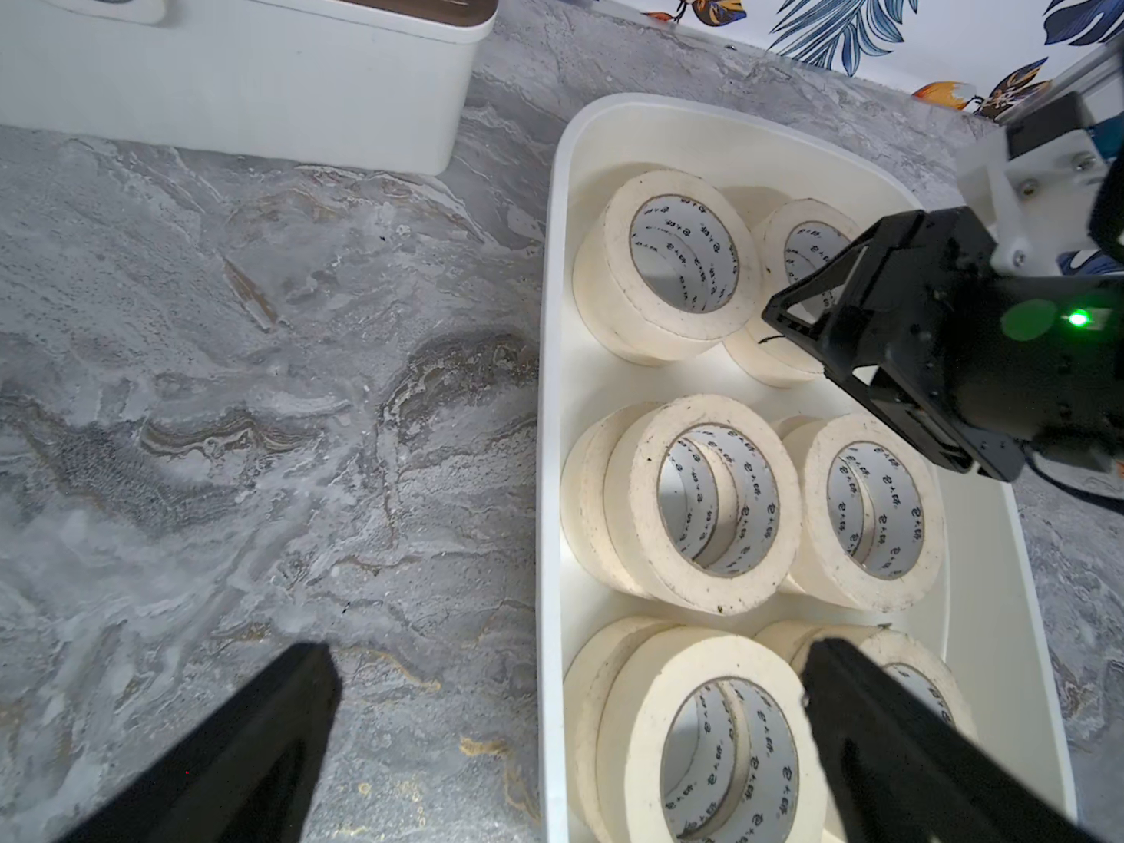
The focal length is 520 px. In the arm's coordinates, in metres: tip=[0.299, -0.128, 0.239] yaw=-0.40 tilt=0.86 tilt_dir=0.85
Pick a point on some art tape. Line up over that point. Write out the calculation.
Art tape: at (631, 508)
Where the gripper would land: (434, 606)
Error right in the picture ≈ 0.091 m
Error up in the picture ≈ 0.047 m
Picture right, in the arm's axes = (cos(yaw), sin(yaw)) = (cos(-0.40), sin(-0.40)) = (0.921, -0.389)
Picture up, in the arm's axes = (-sin(yaw), cos(yaw)) = (0.389, 0.921)
Move = error right × picture right + error up × picture up = 0.091 × (0.921, -0.389) + 0.047 × (0.389, 0.921) = (0.102, 0.008) m
Goal = tip + move = (0.299, -0.128) + (0.102, 0.008) = (0.401, -0.120) m
Length of the move = √(0.102² + 0.008²) = 0.102 m
Lined up before the move (within 0.02 m)? 0.102 ≥ 0.02, so no
